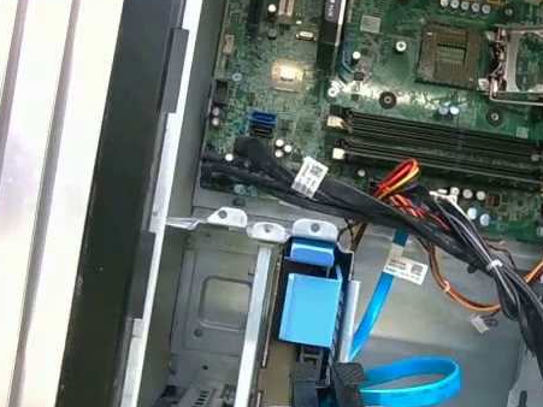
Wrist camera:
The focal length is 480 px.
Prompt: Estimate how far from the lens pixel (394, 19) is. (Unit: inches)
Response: Approximately 12.9 in.

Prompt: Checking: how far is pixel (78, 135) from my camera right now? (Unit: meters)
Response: Approximately 0.353 m.

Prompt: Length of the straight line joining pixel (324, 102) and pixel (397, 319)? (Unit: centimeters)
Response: Approximately 16.1 cm.

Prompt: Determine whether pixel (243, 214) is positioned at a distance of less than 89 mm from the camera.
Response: No.

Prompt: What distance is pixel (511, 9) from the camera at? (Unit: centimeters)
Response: Approximately 32.2 cm.

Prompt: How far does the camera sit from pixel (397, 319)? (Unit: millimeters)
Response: Approximately 337 mm.

